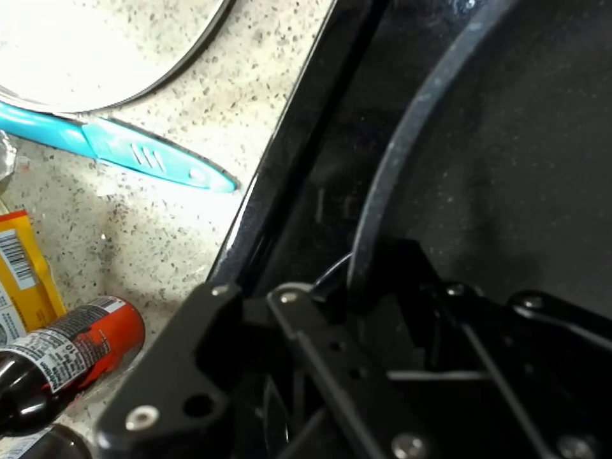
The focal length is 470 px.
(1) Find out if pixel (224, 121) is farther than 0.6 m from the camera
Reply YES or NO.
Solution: NO
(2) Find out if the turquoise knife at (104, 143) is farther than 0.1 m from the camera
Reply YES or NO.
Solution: YES
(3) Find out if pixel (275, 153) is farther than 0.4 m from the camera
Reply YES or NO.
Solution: NO
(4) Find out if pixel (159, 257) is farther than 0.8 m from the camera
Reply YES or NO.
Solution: NO
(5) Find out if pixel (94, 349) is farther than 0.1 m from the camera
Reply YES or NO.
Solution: YES
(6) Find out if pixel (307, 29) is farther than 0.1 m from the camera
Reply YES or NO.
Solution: YES
